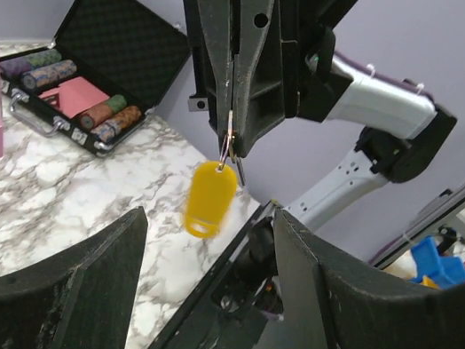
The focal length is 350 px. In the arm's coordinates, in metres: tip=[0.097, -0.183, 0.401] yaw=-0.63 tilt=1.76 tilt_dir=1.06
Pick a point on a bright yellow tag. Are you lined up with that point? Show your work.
Bright yellow tag: at (208, 199)
Going straight down, the gripper lands: below the image
Error right in the image ~ 0.003 m
Error up in the image ~ 0.023 m
Image right, in the arm's axes = (cos(yaw), sin(yaw)) = (cos(-0.63), sin(-0.63)) = (0.808, -0.589)
Image up, in the arm's axes = (-sin(yaw), cos(yaw)) = (0.589, 0.808)
Move = error right * image right + error up * image up = 0.003 * (0.808, -0.589) + 0.023 * (0.589, 0.808) = (0.016, 0.017) m
Goal = tip + move = (0.097, -0.183) + (0.016, 0.017) = (0.113, -0.166) m
Distance to move = sqrt(0.016**2 + 0.017**2) = 0.023 m
Lined up (within 0.02 m)? 0.023 >= 0.02, so no
